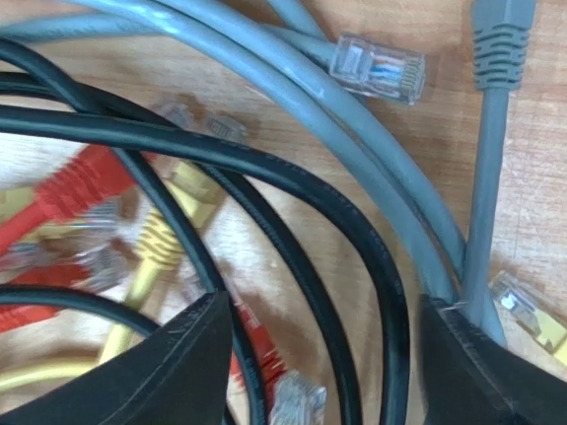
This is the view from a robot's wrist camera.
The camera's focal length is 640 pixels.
From where the picture was taken, point 191,326 is about twelve centimetres away.
The range from the camera to point 152,274 is seventeen centimetres.
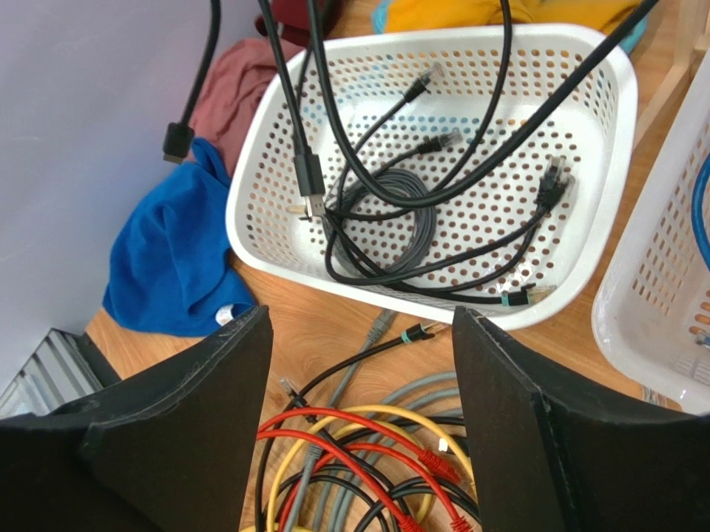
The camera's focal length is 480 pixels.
From where the picture was taken, point 608,256 is about thirty-eight centimetres away.
The range from the camera to point 23,196 is sixty-two centimetres.
